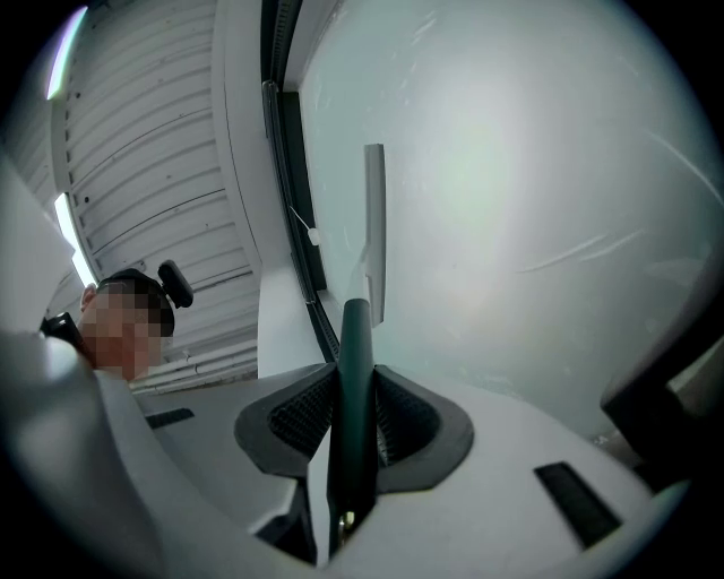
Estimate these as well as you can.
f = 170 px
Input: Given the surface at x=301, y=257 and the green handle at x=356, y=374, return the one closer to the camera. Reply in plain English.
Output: Between the surface at x=301, y=257 and the green handle at x=356, y=374, the one that comes first in depth is the green handle at x=356, y=374.
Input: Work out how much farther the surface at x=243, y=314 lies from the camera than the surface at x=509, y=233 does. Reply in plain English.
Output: Taking the surface at x=509, y=233 as the reference, the surface at x=243, y=314 is farther away by 160.7 cm.
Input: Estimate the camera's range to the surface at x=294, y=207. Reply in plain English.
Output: The surface at x=294, y=207 sits 50.6 cm from the camera.
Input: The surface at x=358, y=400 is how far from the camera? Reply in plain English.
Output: The surface at x=358, y=400 is at a depth of 8.5 cm.
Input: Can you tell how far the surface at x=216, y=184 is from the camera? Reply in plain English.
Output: The depth of the surface at x=216, y=184 is 104.1 cm.
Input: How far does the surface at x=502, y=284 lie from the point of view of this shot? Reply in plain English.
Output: The image puts the surface at x=502, y=284 at a depth of 9.3 cm.
